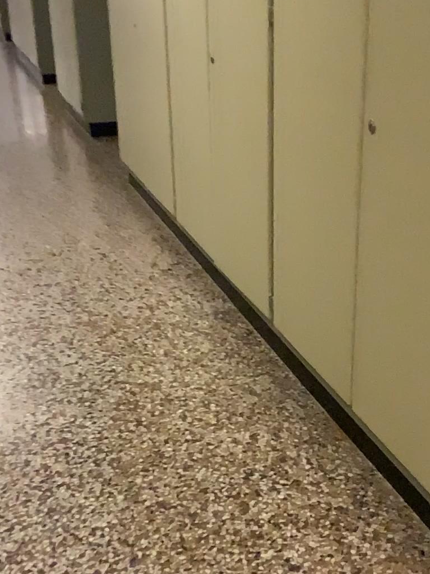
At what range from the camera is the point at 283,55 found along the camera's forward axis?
2660mm

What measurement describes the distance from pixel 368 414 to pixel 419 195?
705 mm

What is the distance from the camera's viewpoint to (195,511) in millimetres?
2348

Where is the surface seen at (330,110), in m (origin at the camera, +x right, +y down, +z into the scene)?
(0.31, -0.47, 2.42)

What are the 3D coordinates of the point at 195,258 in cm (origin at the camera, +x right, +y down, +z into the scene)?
(-9, -13, 411)

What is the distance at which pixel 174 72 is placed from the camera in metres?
3.87

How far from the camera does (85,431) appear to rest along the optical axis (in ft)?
9.06

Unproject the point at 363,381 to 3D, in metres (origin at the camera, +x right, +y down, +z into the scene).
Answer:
(0.41, 0.26, 2.43)

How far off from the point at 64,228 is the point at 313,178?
223 cm

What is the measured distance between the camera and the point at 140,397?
9.68 ft

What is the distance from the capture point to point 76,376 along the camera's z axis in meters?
3.10

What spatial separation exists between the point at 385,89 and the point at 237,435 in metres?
1.14

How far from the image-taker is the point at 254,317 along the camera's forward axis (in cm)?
340

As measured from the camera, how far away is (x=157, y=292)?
3798mm

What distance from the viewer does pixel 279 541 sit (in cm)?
221
